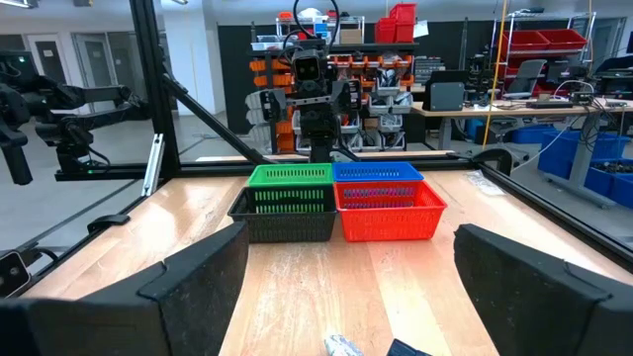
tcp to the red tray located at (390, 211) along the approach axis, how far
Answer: 0.292 m.
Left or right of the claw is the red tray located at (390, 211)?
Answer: Right.
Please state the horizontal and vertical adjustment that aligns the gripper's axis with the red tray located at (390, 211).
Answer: Right: 0.084 m, down: 0.133 m.
